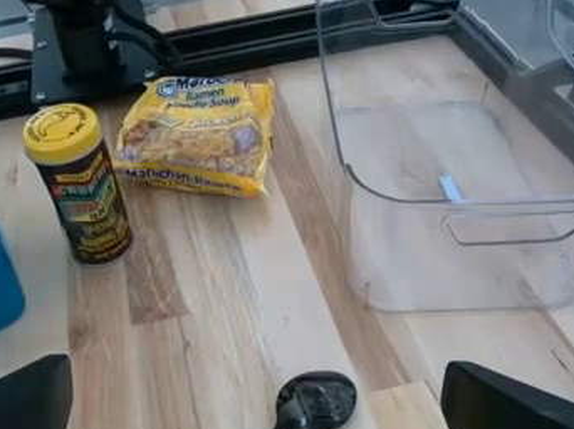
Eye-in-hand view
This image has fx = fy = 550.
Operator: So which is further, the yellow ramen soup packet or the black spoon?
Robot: That would be the yellow ramen soup packet.
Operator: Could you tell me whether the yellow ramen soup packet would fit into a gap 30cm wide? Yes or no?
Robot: yes
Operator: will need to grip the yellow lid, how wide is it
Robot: Probably around 5cm.
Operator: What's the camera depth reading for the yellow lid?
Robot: Around 34cm.
